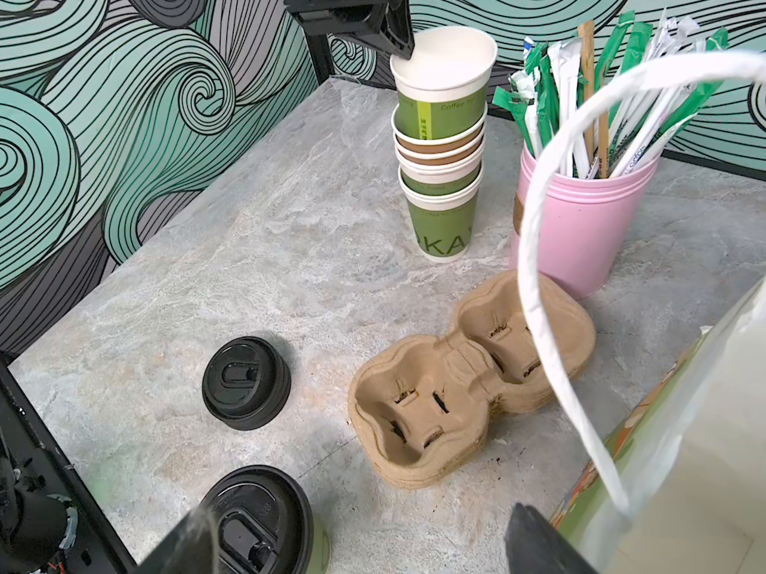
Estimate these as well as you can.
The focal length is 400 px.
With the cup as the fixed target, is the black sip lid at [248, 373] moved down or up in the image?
up
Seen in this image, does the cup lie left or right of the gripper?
right
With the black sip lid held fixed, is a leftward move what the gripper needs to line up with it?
yes
